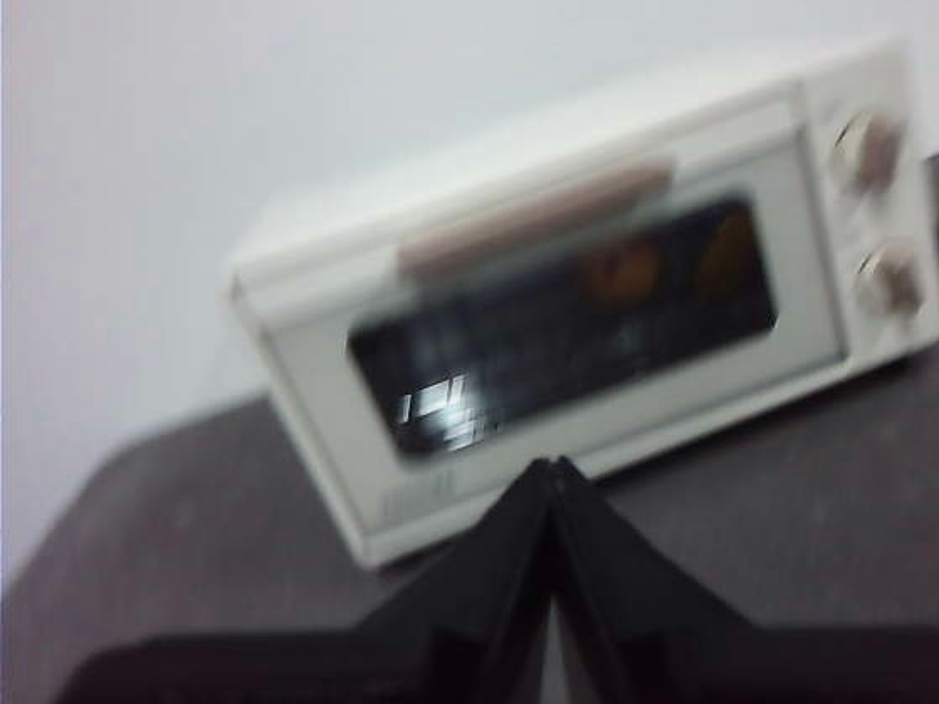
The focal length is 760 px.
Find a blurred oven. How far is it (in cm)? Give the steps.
Pixel: (556, 160)
Endpoints: (274, 404), (917, 149)
Apparent size = √((917 − 274)² + (404 − 149)²) = 692 px
Real size ≈ 35.1 cm
Distance from the camera = focal length × real size ÷ apparent size = 760 × 35.1 ÷ 692 = 38.5 cm
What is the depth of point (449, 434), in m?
0.410
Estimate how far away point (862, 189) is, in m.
0.399
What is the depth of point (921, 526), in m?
0.358
